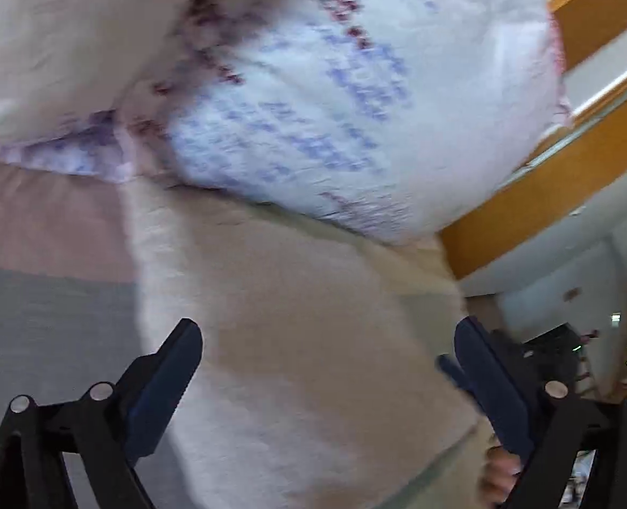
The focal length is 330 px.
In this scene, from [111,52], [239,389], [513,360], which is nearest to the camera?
[513,360]

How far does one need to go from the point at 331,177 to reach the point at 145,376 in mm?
229

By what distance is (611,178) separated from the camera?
41.09 inches

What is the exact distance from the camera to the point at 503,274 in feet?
6.24

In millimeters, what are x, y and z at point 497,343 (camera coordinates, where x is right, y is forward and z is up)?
(53, 84, -27)

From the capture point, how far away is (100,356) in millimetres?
144

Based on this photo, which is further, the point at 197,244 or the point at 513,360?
the point at 197,244

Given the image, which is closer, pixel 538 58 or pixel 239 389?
pixel 239 389

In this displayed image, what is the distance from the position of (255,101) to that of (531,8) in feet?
0.87

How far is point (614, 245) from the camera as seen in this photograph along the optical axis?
2055 mm

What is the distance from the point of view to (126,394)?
0.231ft

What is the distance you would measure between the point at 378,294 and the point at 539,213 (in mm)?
1454

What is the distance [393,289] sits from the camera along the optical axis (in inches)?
15.14

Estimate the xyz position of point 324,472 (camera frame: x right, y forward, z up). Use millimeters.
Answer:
(6, 194, -151)

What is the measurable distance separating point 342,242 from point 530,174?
58.71 inches

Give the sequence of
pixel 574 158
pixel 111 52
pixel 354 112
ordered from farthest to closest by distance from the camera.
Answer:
pixel 574 158, pixel 354 112, pixel 111 52

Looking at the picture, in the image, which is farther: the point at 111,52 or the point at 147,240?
the point at 147,240

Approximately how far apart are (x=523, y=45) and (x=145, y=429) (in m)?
0.37

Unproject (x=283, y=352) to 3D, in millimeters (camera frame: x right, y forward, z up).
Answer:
(-22, 232, -70)

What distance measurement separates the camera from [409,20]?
7.12 inches

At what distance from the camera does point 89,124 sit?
0.16 metres

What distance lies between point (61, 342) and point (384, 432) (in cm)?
24.8

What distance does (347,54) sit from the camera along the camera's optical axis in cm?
19.1
